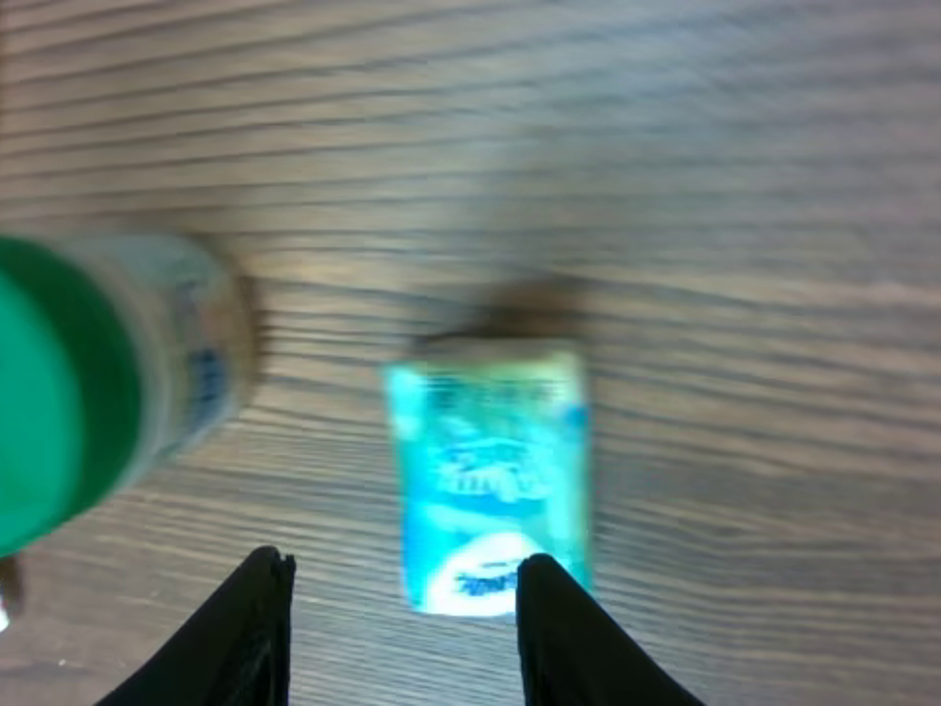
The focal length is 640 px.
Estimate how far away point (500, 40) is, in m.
0.167
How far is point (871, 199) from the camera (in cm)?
15.8
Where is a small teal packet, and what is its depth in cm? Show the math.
Pixel: (487, 395)
Endpoints: (481, 340), (508, 613)
Span in pixels = sqrt((508 - 481)^2 + (613 - 340)^2) = 274 px
Real span ≈ 7.2 cm
Depth = focal length * real span / span in pixels = 640 * 7.2 / 274 = 16.8 cm
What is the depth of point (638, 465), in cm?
18.3
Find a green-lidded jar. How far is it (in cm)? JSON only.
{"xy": [24, 363], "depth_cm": 11.7}
